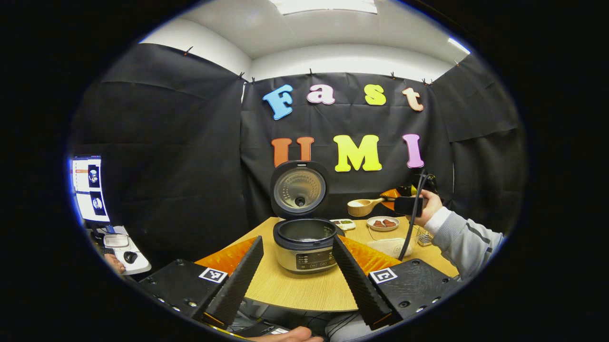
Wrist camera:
The wooden table @ (304,287) lies at a distance from the rice cooker @ (304,244) of about sixteen centimetres.
The point at (216,119) lies at a distance from the point at (339,225) of about one hundred eleven centimetres.
The point at (395,119) lies at a distance from the point at (206,263) of about one hundred twenty-six centimetres.
The point at (302,110) lies at a distance from the point at (262,199) of about eighty-one centimetres.
In camera coordinates, the wooden table @ (304,287) has a depth of thirty-one centimetres.
The camera is separated from the point at (185,148) by sixty-eight centimetres.
Of the point at (262,199) and the rice cooker @ (304,244), the one in front from the camera's view is the rice cooker @ (304,244).
